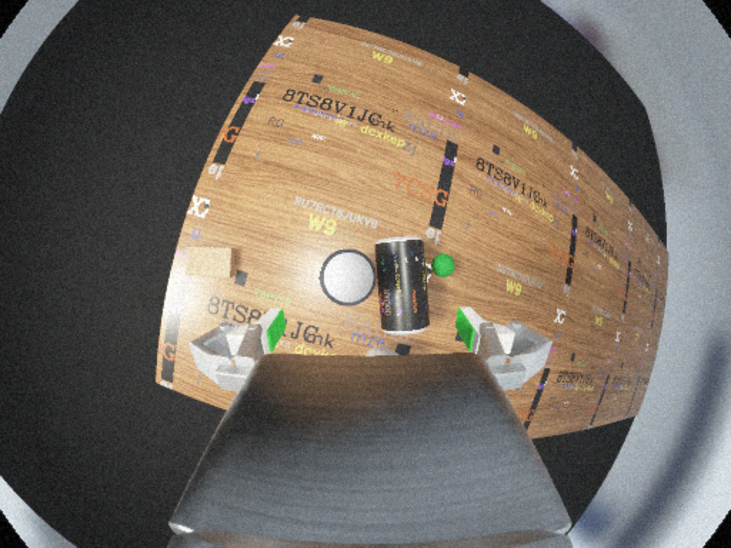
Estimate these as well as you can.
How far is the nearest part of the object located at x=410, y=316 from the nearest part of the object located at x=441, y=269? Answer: 2.2cm
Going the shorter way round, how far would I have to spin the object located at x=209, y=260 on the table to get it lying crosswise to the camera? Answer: 3 deg
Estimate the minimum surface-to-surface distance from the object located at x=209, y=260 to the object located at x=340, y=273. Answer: 12.0cm
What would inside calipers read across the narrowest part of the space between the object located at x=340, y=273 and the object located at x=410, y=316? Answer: 2.4cm
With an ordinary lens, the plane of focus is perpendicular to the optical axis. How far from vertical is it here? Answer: 79 deg
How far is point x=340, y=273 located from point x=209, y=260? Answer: 20.7cm
